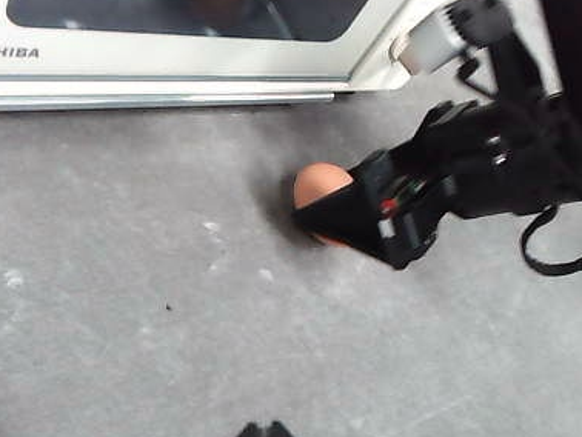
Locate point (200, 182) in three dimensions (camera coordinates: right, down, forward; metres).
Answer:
(-0.057, -0.023, 0.440)

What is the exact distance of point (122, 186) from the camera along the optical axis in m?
0.406

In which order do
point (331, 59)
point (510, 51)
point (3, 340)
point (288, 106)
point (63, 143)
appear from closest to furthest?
point (3, 340), point (510, 51), point (63, 143), point (331, 59), point (288, 106)

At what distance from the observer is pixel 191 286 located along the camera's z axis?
0.388 metres

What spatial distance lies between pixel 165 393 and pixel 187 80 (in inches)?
7.71

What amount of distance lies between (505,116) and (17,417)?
0.278 meters

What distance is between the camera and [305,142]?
1.699 feet

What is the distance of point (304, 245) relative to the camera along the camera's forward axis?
0.453 metres

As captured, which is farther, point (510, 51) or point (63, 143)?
point (63, 143)

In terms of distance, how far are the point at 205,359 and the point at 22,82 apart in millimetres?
175

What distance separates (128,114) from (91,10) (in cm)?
9.8

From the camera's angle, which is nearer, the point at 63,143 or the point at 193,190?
the point at 63,143

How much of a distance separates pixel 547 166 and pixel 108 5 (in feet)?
0.766

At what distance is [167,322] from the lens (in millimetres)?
366

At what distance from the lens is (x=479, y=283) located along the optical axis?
52.2 centimetres

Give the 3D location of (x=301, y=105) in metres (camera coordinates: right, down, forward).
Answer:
(0.007, -0.086, 0.540)

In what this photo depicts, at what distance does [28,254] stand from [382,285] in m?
0.229

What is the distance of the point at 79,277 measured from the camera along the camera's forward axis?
35.6 cm

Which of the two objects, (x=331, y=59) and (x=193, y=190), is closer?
(x=193, y=190)

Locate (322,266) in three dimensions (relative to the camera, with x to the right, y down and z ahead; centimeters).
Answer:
(2.0, 3.1, 45.0)

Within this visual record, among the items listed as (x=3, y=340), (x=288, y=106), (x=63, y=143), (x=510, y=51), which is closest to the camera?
(x=3, y=340)

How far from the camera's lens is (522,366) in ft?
1.608

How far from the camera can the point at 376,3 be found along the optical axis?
0.461 meters
